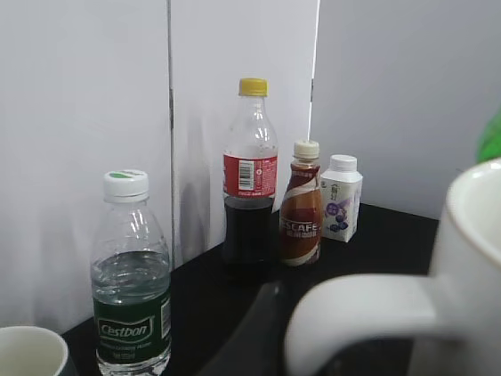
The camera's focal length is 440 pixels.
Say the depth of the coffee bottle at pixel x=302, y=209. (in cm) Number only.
56.2
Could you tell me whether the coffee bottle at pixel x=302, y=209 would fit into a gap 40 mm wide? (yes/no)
no
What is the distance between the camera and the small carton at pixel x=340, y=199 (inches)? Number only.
26.0
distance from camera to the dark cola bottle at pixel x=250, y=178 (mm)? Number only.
486
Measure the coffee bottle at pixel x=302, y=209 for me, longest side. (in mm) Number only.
162
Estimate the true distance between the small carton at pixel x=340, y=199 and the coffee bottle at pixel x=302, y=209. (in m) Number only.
0.117
